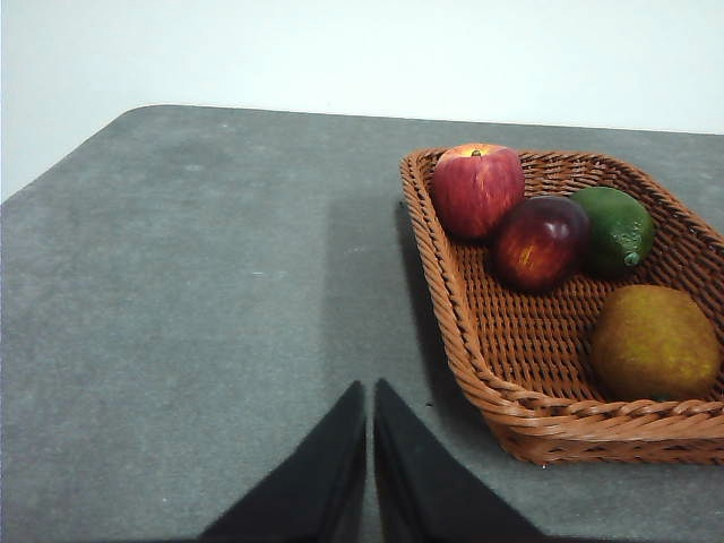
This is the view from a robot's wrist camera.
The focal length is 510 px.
The camera's distance to the surface at [691, 231] comes out to 340 millimetres.
The estimated distance from the surface at [485, 117] to the surface at [691, 231] is 434 millimetres.
Taking depth into account, the surface at [563, 523] and the surface at [561, 102] are 632 millimetres apart.
